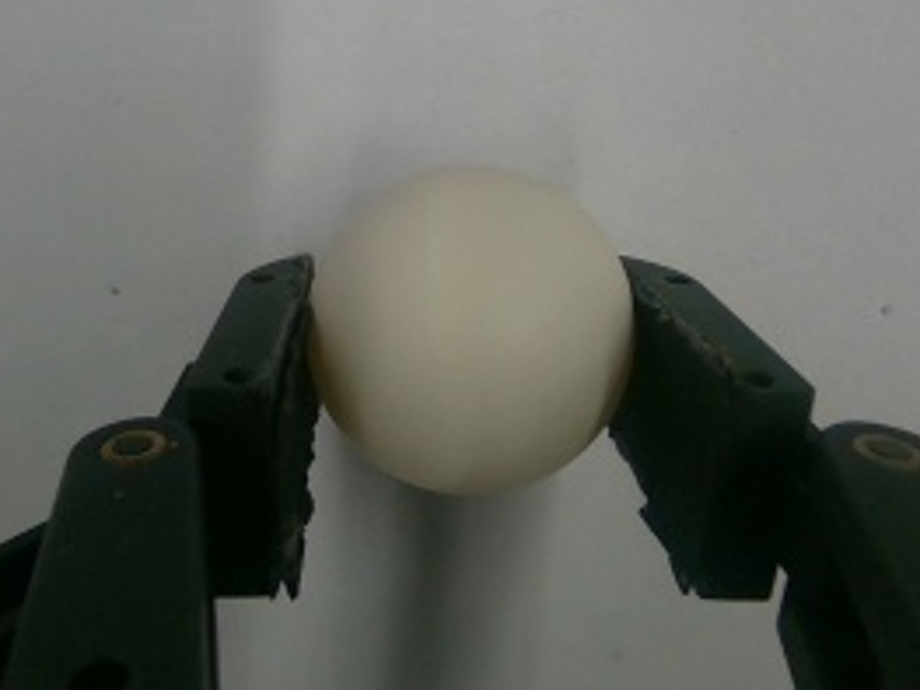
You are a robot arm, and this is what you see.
To grasp the white ball, the gripper must open about 34 millimeters.
The picture puts the white ball at a depth of 73 millimeters.
